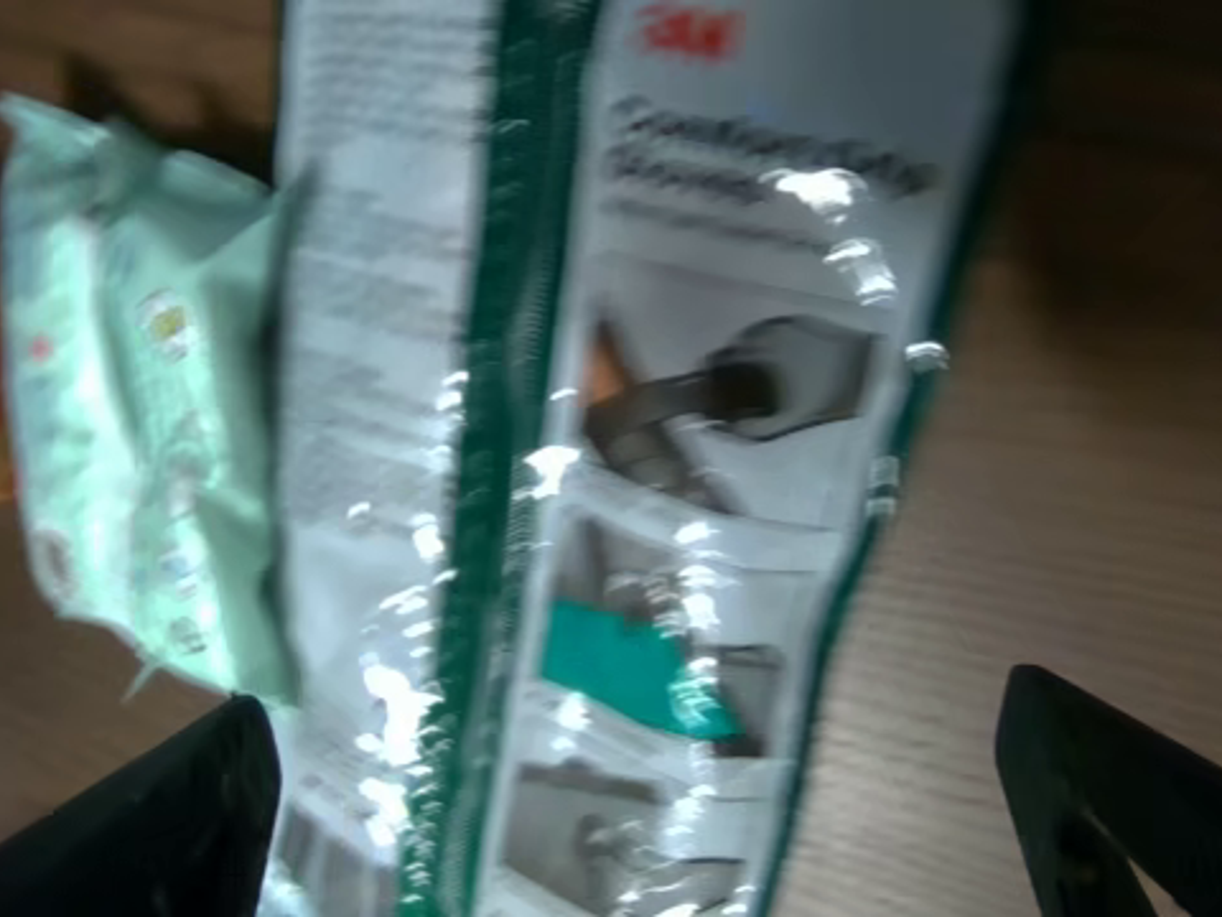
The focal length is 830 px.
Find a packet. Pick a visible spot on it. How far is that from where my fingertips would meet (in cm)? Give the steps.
Where the fingertips would meet: at (614, 758), depth ≈ 9.5 cm
Packet: at (141, 227), depth ≈ 15.7 cm
Ahead = object depth - fingertip depth = 15.7 - 9.5 = 6.2 cm
Right of the fingertips ≈ -9.1 cm
Down from the fingertips ≈ -7.8 cm
Total distance = √(ahead² + right² + down²) = √(6.2² + (-9.1)² + (-7.8)²) = 13.5 cm
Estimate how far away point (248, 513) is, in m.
0.177
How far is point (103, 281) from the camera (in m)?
0.160
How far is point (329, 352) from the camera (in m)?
0.165
